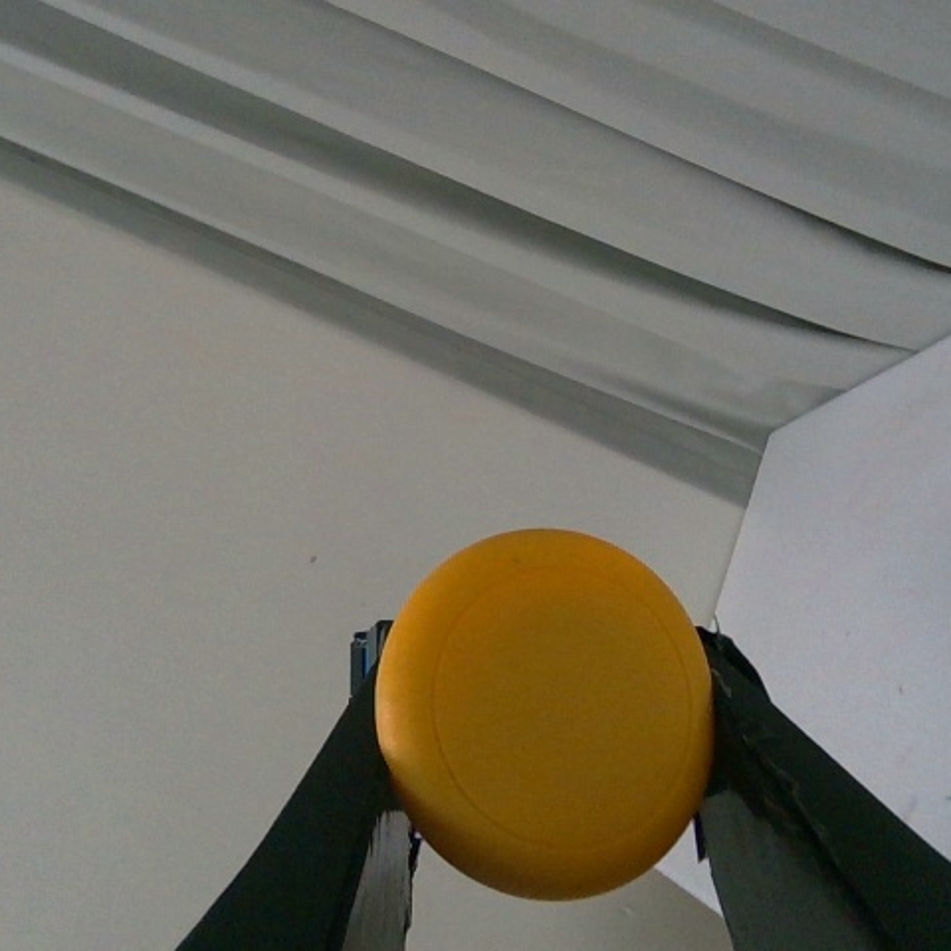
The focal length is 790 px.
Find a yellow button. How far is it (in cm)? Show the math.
Pixel: (547, 684)
Opposite edges: (544, 529), (544, 896)
Apparent size = 896 - 529 = 367 px
True size ≈ 3.7 cm
Depth = focal length · true size / apparent size = 790 · 3.7 / 367 = 8.0 cm
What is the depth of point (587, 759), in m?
0.079
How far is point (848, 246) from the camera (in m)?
0.539
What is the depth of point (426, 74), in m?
0.497
